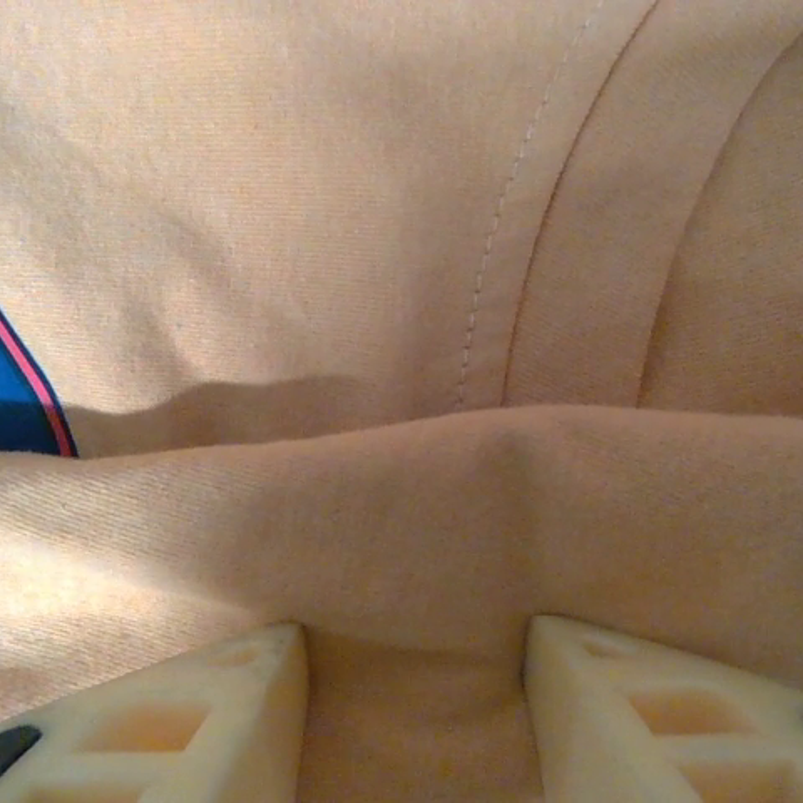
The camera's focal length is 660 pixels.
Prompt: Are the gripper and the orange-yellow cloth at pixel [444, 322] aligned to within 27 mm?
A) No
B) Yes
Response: A

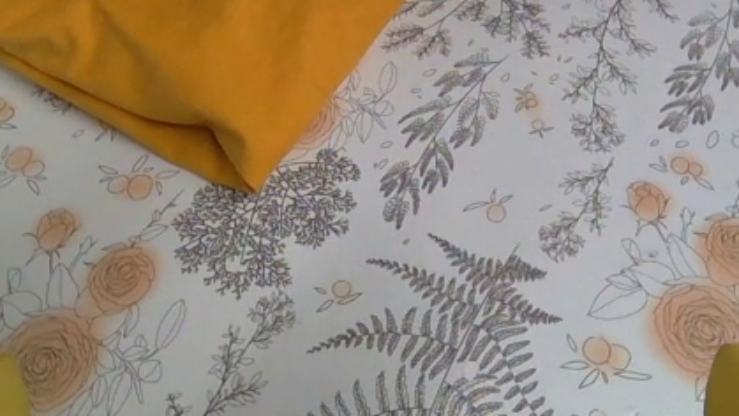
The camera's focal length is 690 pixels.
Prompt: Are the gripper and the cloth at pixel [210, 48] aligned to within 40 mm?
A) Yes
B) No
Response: B

